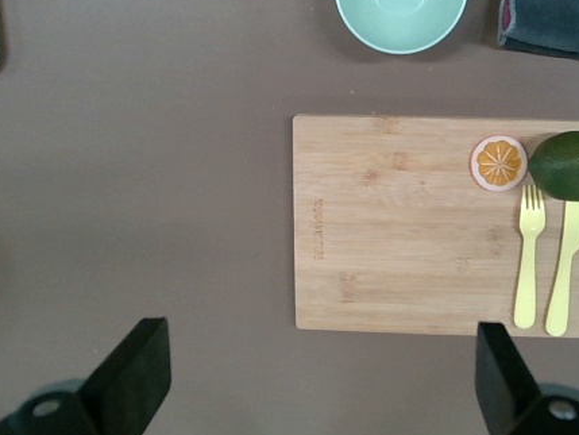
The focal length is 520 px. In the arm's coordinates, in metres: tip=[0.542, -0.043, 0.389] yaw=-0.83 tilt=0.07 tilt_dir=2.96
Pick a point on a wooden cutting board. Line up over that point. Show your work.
Wooden cutting board: pixel (405, 249)
Spot straight below the gripper: (369, 142)
Offset right in the image ≈ 0.038 m
Offset up in the image ≈ -0.116 m
Image right, in the arm's axes = (cos(yaw), sin(yaw)) = (cos(-0.83), sin(-0.83)) = (0.675, -0.738)
Image up, in the arm's axes = (-sin(yaw), cos(yaw)) = (0.738, 0.675)
Move = offset right × image right + offset up × image up = 0.038 × (0.675, -0.738) + (-0.116) × (0.738, 0.675) = (-0.060, -0.106) m
Goal = tip + move = (0.542, -0.043) + (-0.060, -0.106) = (0.482, -0.149) m
Distance to move = √((-0.060)² + (-0.106)²) = 0.122 m
Lined up before the move (within 0.02 m)? 0.122 ≥ 0.02, so no
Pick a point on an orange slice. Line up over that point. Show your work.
Orange slice: pixel (498, 161)
Spot straight below the gripper: (369, 142)
Offset right in the image ≈ 0.132 m
Offset up in the image ≈ -0.019 m
Image right, in the arm's axes = (cos(yaw), sin(yaw)) = (cos(-0.83), sin(-0.83)) = (0.675, -0.738)
Image up, in the arm's axes = (-sin(yaw), cos(yaw)) = (0.738, 0.675)
Move = offset right × image right + offset up × image up = 0.132 × (0.675, -0.738) + (-0.019) × (0.738, 0.675) = (0.075, -0.110) m
Goal = tip + move = (0.542, -0.043) + (0.075, -0.110) = (0.617, -0.153) m
Distance to move = √(0.075² + (-0.110)²) = 0.133 m
Lined up before the move (within 0.02 m)? 0.133 ≥ 0.02, so no
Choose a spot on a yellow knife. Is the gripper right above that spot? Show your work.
Yellow knife: pixel (572, 215)
Spot straight below the gripper: (369, 142)
Offset right in the image ≈ 0.211 m
Offset up in the image ≈ -0.076 m
Image right, in the arm's axes = (cos(yaw), sin(yaw)) = (cos(-0.83), sin(-0.83)) = (0.675, -0.738)
Image up, in the arm's axes = (-sin(yaw), cos(yaw)) = (0.738, 0.675)
Move = offset right × image right + offset up × image up = 0.211 × (0.675, -0.738) + (-0.076) × (0.738, 0.675) = (0.086, -0.207) m
Goal = tip + move = (0.542, -0.043) + (0.086, -0.207) = (0.628, -0.250) m
Distance to move = √(0.086² + (-0.207)²) = 0.224 m
Lined up (within 0.02 m)? 0.224 ≥ 0.02, so no
